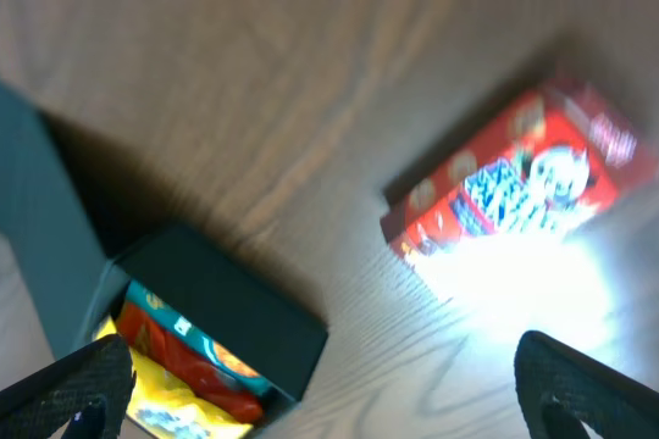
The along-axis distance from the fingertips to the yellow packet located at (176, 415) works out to 17.7 centimetres.
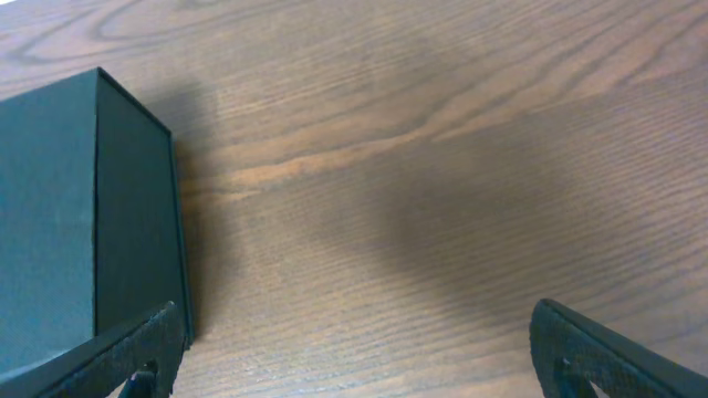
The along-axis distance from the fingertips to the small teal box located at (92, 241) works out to 8.7 centimetres.
